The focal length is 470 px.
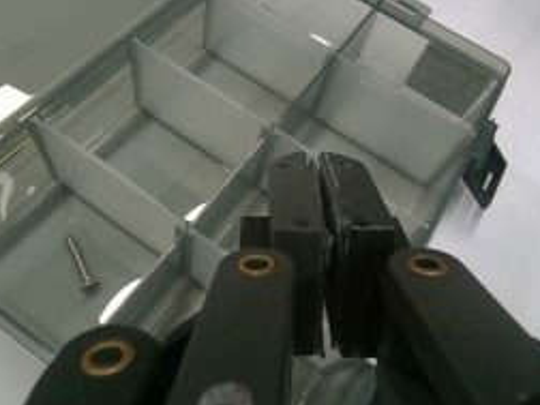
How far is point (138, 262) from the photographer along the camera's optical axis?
0.572ft

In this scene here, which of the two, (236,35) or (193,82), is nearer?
(193,82)

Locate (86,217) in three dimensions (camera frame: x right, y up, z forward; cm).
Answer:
(-7.1, -0.6, 17.9)

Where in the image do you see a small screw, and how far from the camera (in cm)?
(80, 264), 17.0 cm

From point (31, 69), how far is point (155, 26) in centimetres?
7.0

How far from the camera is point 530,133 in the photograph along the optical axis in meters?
0.25

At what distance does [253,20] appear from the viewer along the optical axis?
0.20 m

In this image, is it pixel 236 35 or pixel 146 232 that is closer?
pixel 146 232

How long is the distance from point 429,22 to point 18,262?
0.650 feet

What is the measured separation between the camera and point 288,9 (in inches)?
9.41

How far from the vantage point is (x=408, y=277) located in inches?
2.86

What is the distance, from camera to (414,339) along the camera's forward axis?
0.07 m

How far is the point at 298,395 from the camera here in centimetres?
16.2

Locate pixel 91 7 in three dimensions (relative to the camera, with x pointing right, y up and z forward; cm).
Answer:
(-9.0, 9.8, 23.0)

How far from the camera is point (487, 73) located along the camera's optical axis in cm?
20.5

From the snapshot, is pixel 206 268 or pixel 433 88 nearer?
pixel 206 268

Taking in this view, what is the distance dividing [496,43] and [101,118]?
0.23 metres

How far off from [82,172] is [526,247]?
19.1 centimetres
